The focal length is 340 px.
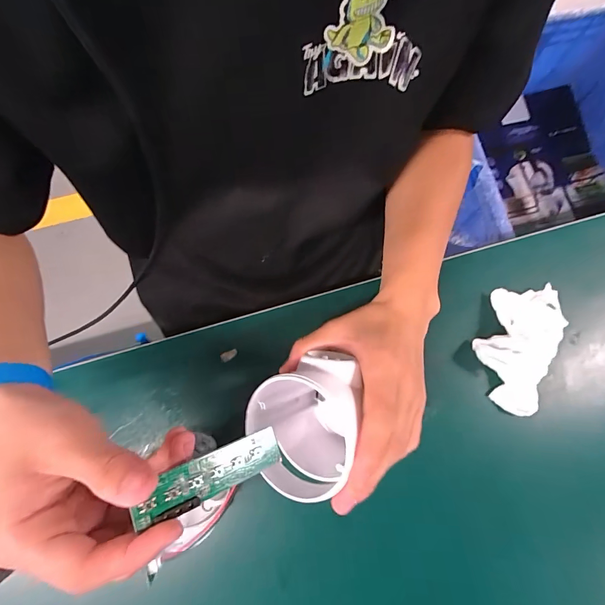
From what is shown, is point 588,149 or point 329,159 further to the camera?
point 588,149

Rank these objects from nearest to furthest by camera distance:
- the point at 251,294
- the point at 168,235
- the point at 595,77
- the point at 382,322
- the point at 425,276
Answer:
1. the point at 382,322
2. the point at 425,276
3. the point at 168,235
4. the point at 251,294
5. the point at 595,77

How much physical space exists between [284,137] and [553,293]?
316 mm

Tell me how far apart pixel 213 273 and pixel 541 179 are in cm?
81.9

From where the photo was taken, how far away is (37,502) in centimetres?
14.5

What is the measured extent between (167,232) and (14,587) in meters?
0.35

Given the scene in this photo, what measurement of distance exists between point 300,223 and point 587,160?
842mm

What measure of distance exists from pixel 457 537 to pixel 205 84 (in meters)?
0.55

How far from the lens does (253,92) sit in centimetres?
34.3

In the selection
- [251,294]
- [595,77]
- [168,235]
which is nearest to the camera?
[168,235]

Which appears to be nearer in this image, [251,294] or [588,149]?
[251,294]

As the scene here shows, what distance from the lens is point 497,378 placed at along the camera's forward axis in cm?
32.4

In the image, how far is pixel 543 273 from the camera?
35.3 centimetres

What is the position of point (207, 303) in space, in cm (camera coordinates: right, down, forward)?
(-10.7, 0.2, 37.3)

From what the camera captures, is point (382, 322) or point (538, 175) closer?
point (382, 322)

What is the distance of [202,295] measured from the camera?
1.220 feet

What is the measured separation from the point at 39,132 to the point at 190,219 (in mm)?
163

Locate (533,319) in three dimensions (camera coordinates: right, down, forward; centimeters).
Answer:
(22.0, 1.7, 33.1)

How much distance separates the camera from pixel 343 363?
0.23 m

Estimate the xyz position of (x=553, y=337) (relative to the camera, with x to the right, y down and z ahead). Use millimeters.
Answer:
(229, 33, 317)

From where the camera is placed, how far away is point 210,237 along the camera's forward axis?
0.37 meters

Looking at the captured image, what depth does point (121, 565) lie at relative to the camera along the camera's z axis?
13.7 cm

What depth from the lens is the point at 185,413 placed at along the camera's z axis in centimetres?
30.7
